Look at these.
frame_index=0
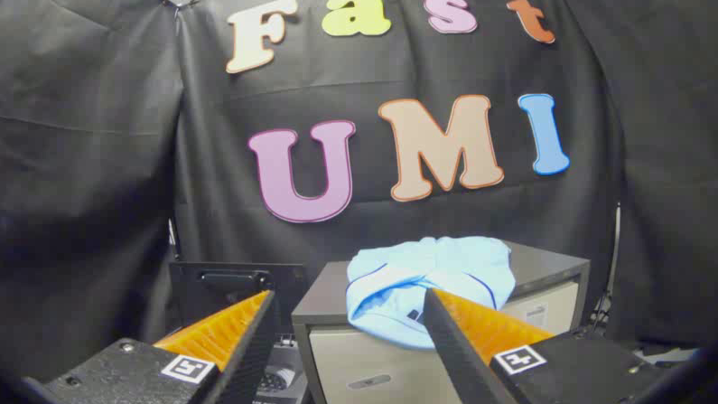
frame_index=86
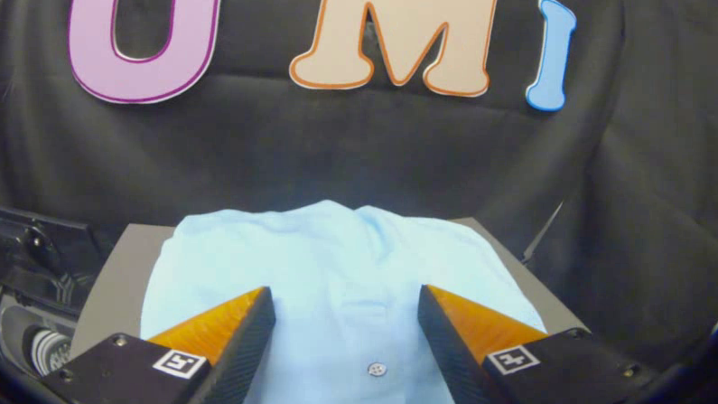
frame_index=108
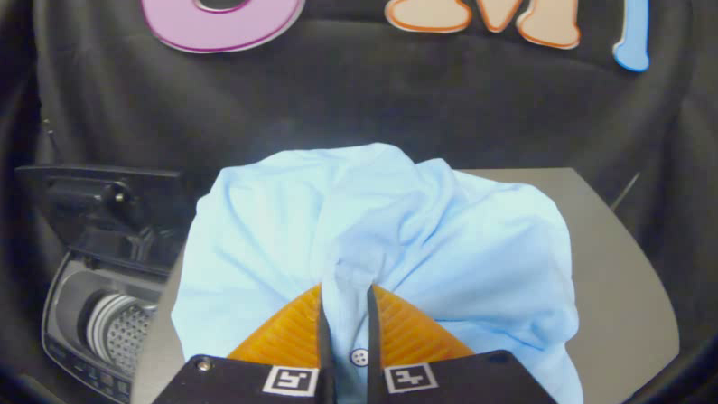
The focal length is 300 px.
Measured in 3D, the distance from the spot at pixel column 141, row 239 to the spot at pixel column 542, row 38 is 645 mm.
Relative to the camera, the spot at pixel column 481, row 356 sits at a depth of 75 mm.
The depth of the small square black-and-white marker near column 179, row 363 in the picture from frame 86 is 66 mm.
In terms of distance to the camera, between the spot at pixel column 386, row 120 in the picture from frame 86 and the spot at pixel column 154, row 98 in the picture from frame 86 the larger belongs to the spot at pixel column 386, row 120 in the picture from frame 86.
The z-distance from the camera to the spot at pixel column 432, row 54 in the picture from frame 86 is 370 mm.
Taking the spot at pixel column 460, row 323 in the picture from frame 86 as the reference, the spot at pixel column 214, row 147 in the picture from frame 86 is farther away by 270 mm.
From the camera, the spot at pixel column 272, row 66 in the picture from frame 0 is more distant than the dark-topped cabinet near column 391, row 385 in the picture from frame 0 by 531 mm.
